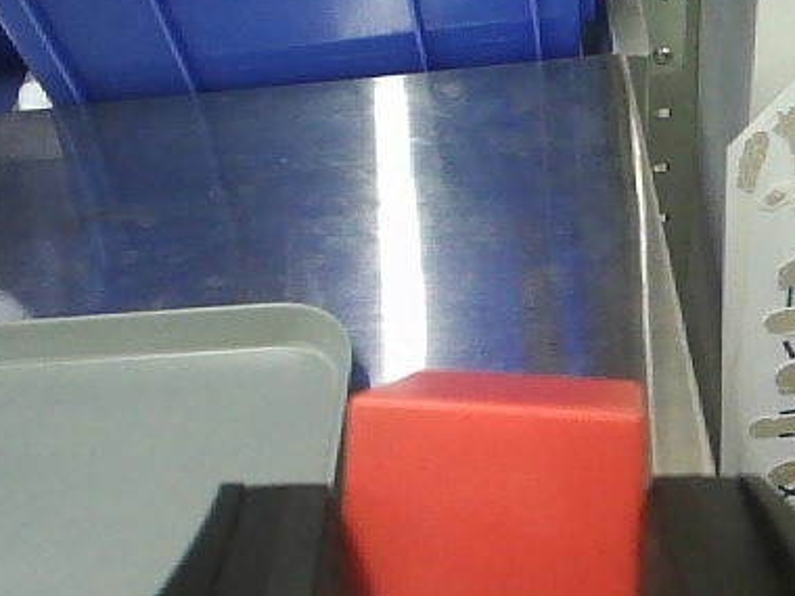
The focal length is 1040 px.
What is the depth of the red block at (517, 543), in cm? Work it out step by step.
Actual size ~ 3.1 cm
Edges: (349, 535), (638, 549)
Size in pixels = sqrt((638 - 349)**2 + (549 - 535)**2) = 289 px
Depth = focal length * actual size / size in pixels = 1040 * 3.1 / 289 = 11.2 cm
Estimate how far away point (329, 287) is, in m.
0.46
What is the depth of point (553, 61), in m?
0.57
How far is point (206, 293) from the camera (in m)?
0.46
